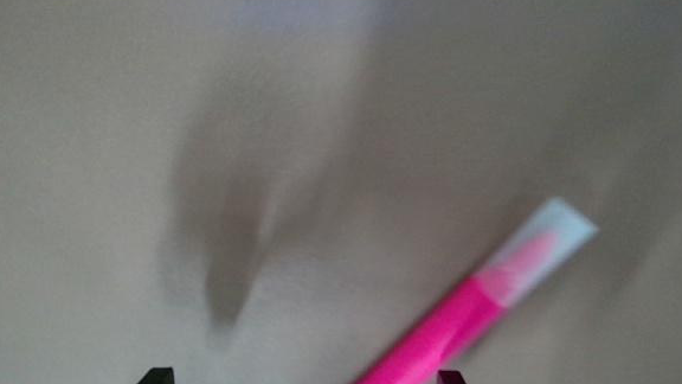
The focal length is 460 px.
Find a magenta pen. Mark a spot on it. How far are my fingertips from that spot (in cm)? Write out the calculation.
Where the fingertips would meet: at (310, 383), depth ~ 16.4 cm
Magenta pen: at (557, 229), depth ~ 14.3 cm
Ahead = object depth - fingertip depth = 14.3 - 16.4 = -2.1 cm
Right of the fingertips ~ 7.9 cm
Down from the fingertips ~ -5.6 cm
Distance = sqrt(ahead**2 + right**2 + down**2) = sqrt((-2.1)**2 + 7.9**2 + (-5.6)**2) = 9.9 cm
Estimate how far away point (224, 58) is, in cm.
13.5
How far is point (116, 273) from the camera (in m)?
0.16
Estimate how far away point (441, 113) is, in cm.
13.5
